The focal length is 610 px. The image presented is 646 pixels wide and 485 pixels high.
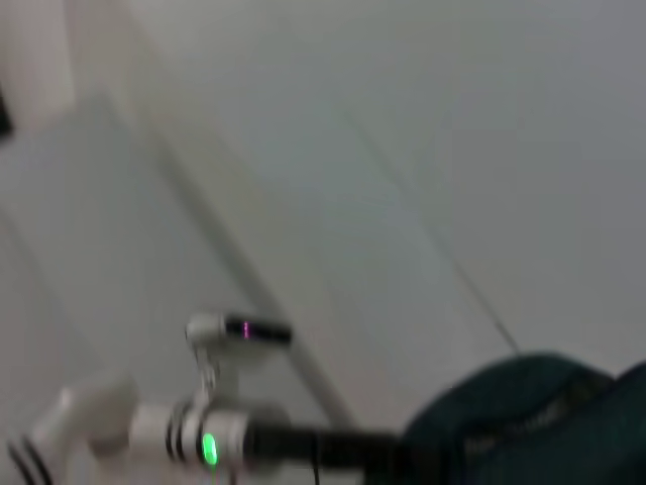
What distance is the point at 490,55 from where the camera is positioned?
1.759 feet

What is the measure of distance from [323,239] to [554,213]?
0.47 m

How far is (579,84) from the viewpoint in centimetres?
48.7

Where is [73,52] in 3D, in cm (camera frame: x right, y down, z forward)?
(-64.5, -48.4, 155.3)

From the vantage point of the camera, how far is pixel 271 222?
113.1 cm

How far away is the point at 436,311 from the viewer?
0.81 m

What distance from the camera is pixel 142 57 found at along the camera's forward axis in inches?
47.03

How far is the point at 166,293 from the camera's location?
4.810ft

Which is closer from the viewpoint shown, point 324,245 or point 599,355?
point 599,355

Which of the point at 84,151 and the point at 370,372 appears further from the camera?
the point at 84,151

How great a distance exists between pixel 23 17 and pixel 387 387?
1.51m

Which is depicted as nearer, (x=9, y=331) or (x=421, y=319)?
(x=421, y=319)

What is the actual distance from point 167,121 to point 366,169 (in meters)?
0.67

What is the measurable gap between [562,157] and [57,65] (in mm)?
1611

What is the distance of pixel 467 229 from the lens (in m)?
0.67

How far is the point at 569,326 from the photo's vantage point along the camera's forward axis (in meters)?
0.63

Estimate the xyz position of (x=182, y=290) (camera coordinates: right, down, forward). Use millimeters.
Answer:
(-354, 110, 1468)

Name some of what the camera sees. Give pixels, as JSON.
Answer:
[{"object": "bag", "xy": [545, 425]}]
